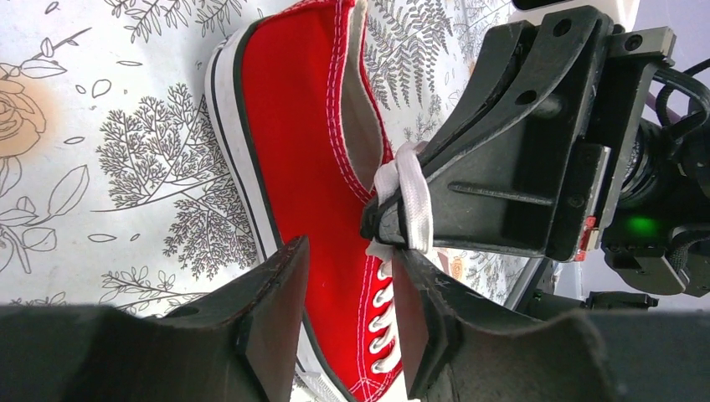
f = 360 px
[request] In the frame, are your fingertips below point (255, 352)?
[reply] no
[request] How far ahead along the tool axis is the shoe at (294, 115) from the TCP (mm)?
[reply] 36 mm
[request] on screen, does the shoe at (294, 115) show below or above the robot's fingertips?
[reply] above
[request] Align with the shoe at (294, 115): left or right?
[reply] left
